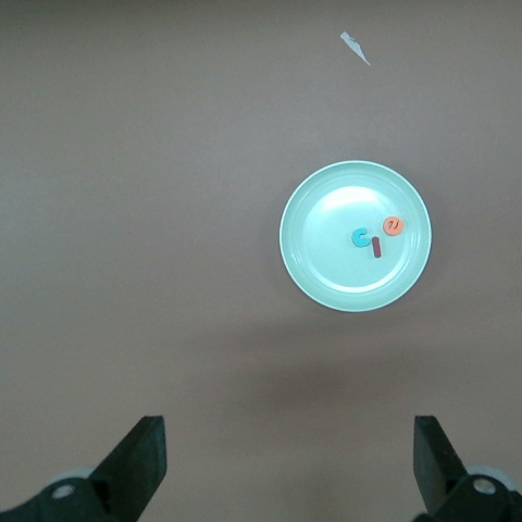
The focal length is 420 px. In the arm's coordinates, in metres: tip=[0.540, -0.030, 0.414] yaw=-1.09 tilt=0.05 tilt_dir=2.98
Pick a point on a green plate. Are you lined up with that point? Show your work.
Green plate: at (324, 262)
Going straight down, the gripper lands at: (320, 271)
Gap right in the image: about 0.006 m
Gap up in the image: about 0.012 m
Image right, in the arm's axes = (cos(yaw), sin(yaw)) = (cos(-1.09), sin(-1.09)) = (0.462, -0.887)
Image up, in the arm's axes = (-sin(yaw), cos(yaw)) = (0.887, 0.462)
Move = gap right * image right + gap up * image up = 0.006 * (0.462, -0.887) + 0.012 * (0.887, 0.462) = (0.013, 0.000) m
Target = tip + move = (0.540, -0.030) + (0.013, 0.000) = (0.553, -0.030) m
Distance to move = sqrt(0.013^2 + 0.000^2) = 0.013 m
Lined up (within 0.02 m)? 0.013 < 0.02, so yes
